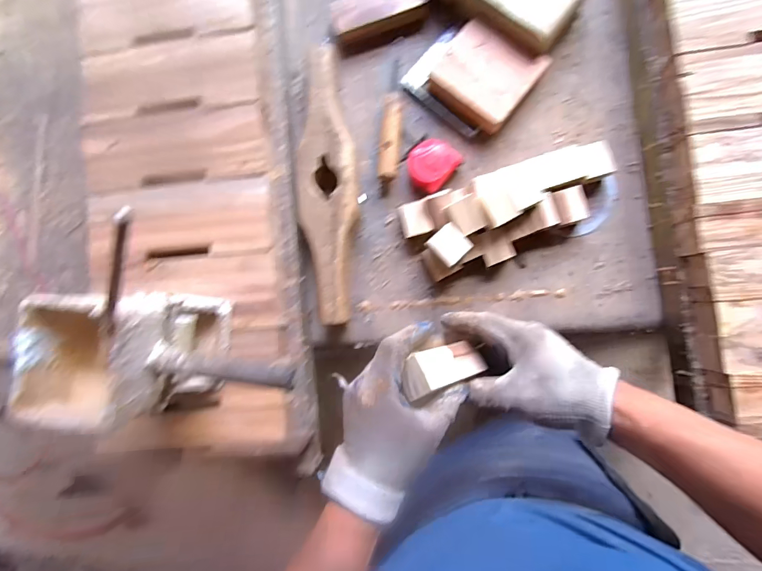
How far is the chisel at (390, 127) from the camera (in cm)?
61.0
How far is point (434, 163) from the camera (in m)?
0.58
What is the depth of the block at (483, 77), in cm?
59.0
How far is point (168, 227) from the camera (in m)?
0.53
